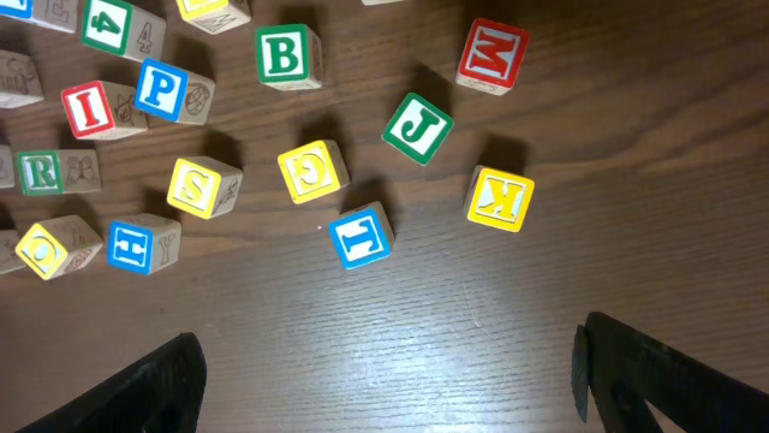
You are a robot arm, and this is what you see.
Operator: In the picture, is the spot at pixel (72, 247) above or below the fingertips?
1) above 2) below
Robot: 1)
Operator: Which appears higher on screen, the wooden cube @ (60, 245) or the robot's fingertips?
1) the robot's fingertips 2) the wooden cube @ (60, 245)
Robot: 2)
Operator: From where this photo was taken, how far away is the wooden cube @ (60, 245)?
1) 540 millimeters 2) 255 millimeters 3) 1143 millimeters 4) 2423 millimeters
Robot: 2)
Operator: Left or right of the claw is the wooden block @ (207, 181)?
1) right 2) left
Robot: 2)
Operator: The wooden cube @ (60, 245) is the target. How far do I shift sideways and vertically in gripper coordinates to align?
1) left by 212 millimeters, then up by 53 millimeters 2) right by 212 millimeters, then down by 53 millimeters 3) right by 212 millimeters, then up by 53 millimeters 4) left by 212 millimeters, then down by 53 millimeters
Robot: 4)
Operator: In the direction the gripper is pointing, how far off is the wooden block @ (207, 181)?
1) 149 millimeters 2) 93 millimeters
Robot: 1)
